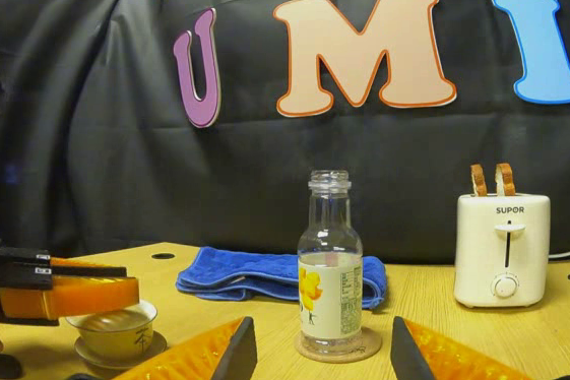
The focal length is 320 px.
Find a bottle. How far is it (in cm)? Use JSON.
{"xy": [328, 249], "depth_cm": 27.5}
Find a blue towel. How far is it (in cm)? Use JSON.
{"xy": [230, 274], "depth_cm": 44.1}
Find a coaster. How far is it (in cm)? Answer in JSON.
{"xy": [365, 343], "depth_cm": 30.3}
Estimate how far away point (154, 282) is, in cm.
48.4
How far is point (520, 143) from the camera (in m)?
0.540
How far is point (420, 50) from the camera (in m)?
0.590
